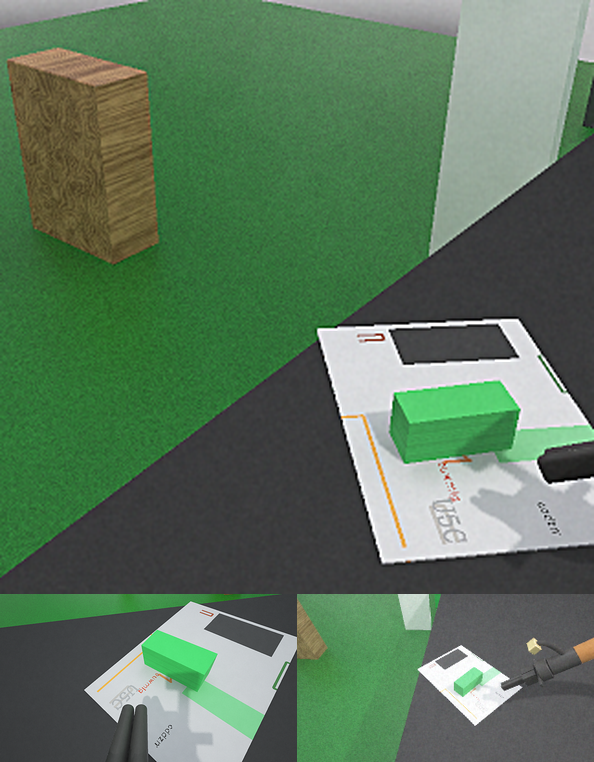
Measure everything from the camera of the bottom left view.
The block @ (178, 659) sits 10.7 centimetres from the gripper's fingertips.
